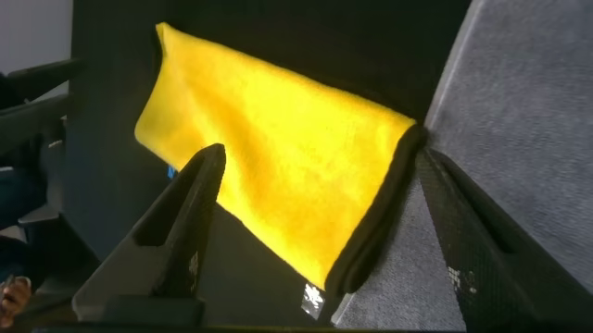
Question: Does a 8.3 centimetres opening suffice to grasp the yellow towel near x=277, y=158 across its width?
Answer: no

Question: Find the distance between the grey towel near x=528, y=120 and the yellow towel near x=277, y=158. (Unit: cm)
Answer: 16.5 centimetres

